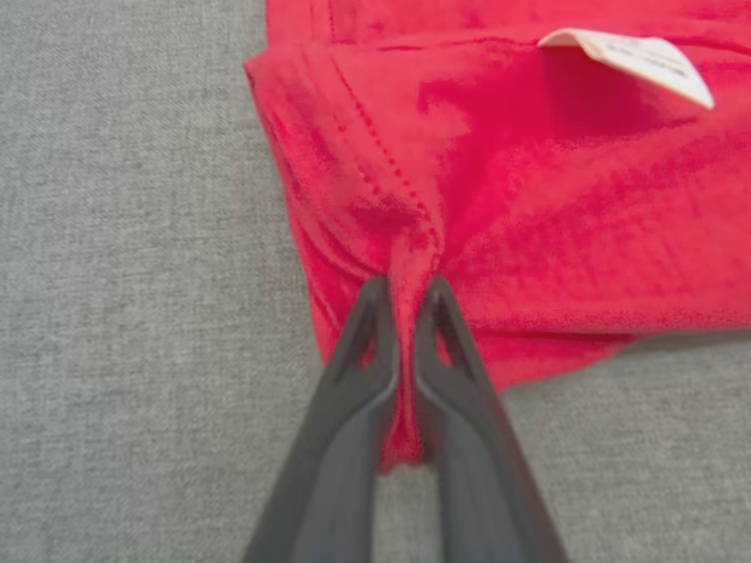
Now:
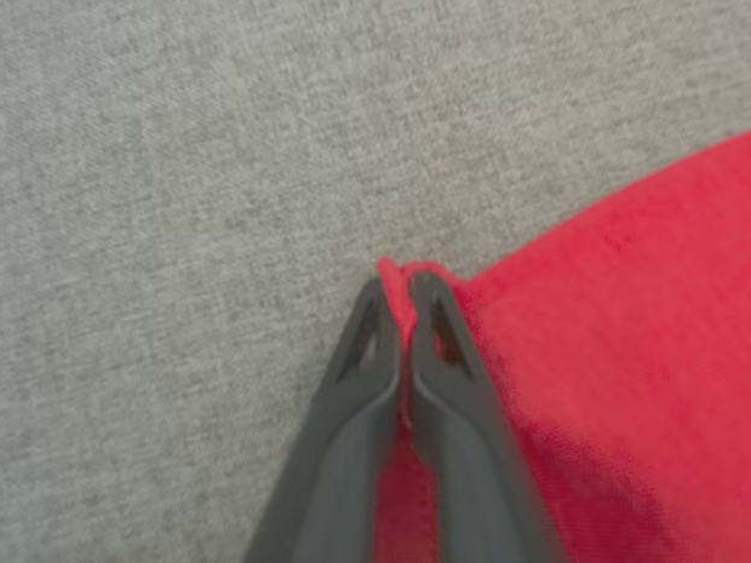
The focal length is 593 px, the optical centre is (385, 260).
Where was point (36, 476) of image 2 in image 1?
out of view
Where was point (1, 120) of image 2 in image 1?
out of view
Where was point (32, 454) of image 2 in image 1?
out of view
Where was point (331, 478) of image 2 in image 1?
on the gripper
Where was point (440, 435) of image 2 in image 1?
on the gripper
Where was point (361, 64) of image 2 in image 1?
out of view
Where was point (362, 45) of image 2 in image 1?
out of view
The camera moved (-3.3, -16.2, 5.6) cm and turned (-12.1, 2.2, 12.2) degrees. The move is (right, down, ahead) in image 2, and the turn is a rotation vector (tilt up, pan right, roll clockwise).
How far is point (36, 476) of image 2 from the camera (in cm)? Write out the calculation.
In image 1: out of view, so can't triangulate
Depth ≈ 9.6 cm
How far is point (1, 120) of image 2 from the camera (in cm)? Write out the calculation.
In image 1: out of view, so can't triangulate
Depth ≈ 11.1 cm
